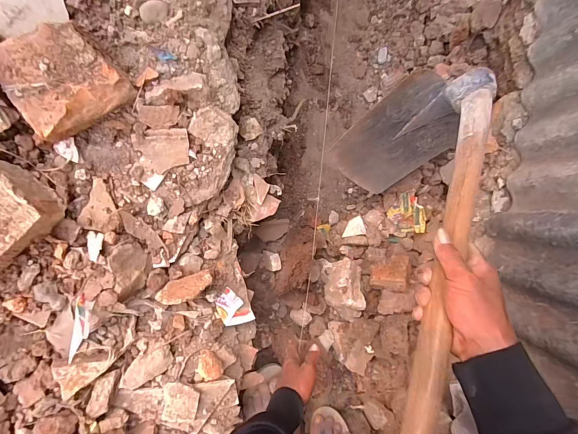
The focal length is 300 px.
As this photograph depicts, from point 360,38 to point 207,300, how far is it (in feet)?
2.364

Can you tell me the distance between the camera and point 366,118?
21.99 inches

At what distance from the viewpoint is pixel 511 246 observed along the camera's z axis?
521mm

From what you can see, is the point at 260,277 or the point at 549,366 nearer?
the point at 549,366

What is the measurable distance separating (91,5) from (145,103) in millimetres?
137

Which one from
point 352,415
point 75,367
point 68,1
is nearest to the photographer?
point 68,1

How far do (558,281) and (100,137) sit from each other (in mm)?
643

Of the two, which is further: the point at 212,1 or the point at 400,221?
the point at 400,221

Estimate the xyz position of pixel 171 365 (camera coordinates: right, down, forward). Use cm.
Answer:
(-18.9, 23.8, 47.9)

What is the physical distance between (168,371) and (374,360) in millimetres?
515

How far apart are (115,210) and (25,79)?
178 millimetres

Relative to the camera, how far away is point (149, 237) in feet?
1.449

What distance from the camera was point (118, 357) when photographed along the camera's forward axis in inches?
17.96

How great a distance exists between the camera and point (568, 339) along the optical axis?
1.294 feet

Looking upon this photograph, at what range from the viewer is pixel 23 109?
339mm

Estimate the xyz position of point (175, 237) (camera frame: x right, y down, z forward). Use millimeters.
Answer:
(-174, 32, 461)

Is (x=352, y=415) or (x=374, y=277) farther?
(x=352, y=415)

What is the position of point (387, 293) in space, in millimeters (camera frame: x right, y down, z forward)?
(222, 174, 693)

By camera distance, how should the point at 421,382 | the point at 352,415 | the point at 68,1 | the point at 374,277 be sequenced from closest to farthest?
the point at 421,382, the point at 68,1, the point at 374,277, the point at 352,415

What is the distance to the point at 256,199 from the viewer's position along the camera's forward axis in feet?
1.691

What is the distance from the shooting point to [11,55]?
328 millimetres

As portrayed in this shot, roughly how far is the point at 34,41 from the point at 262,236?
477 millimetres

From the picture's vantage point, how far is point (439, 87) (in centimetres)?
51.0
